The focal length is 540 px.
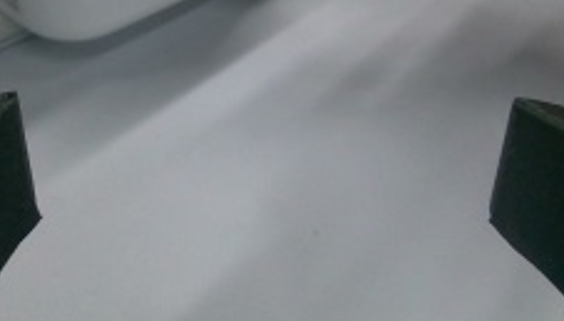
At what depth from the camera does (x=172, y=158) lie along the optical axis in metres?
0.190

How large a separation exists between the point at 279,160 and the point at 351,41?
83mm

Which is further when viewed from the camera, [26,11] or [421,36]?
[421,36]

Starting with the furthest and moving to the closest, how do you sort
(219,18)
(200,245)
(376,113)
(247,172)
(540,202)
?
(219,18) → (376,113) → (247,172) → (200,245) → (540,202)

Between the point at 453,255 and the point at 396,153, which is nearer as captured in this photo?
the point at 453,255

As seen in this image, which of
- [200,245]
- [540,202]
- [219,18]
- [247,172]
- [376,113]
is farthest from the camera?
[219,18]

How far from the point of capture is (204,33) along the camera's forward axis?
0.777ft

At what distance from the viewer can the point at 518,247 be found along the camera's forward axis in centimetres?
10.2

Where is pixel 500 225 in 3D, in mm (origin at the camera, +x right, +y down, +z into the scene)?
(40, 12, 106)

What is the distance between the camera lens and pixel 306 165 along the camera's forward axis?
19.8cm

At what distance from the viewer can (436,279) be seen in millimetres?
176

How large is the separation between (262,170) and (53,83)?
0.294 feet

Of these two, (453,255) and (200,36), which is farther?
(200,36)

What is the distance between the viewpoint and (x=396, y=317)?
0.166 meters

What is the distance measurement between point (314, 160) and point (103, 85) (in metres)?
0.087

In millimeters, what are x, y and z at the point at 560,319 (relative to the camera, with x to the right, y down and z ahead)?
(84, 48, 175)

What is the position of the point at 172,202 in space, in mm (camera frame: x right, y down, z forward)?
(-37, 14, 178)

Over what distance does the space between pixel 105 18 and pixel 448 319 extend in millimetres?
154

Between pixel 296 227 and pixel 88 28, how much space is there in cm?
10.5

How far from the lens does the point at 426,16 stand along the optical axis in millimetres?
272

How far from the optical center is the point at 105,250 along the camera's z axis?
0.534ft

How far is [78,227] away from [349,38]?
5.85 inches

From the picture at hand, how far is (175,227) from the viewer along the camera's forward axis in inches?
6.78
